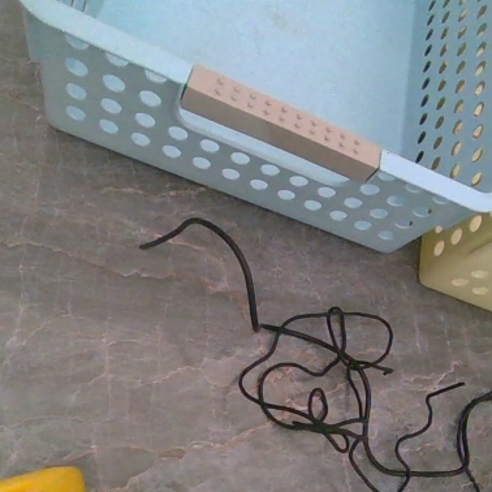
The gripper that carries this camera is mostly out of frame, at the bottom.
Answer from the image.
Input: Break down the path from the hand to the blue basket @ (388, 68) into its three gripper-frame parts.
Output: right 6.4 centimetres / up 5.7 centimetres / forward 30.9 centimetres
